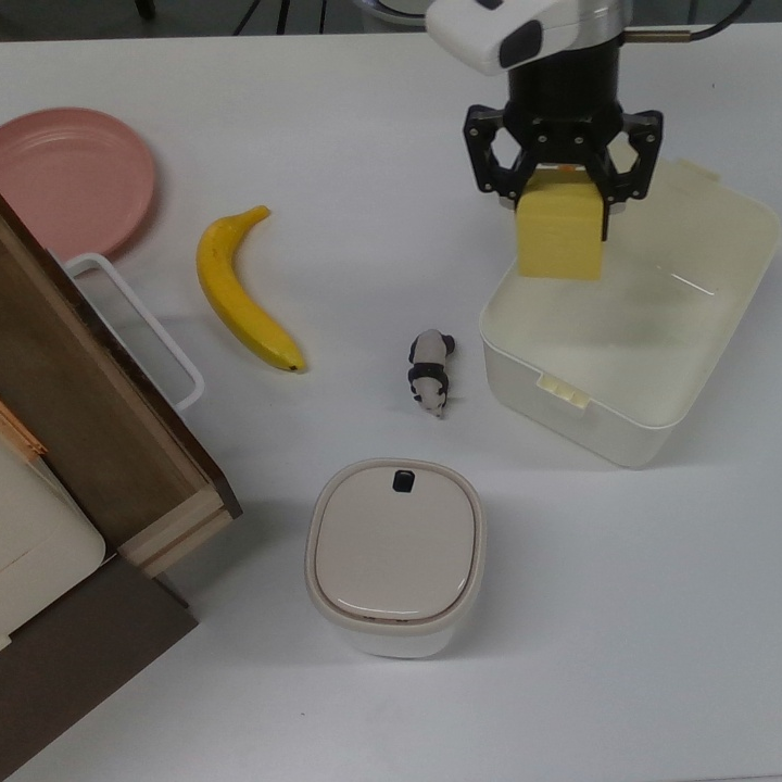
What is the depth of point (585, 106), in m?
0.632
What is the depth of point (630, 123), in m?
0.668
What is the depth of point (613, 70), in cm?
63.1
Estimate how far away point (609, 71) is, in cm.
62.6
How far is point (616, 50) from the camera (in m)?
0.624
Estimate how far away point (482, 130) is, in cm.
68.7
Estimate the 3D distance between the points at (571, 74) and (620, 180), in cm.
11.5
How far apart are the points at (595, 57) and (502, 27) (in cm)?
7.9
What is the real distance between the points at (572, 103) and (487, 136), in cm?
8.2
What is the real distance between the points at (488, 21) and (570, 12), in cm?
5.0
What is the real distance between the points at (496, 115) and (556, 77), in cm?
7.5
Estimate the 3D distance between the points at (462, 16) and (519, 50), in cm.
3.9
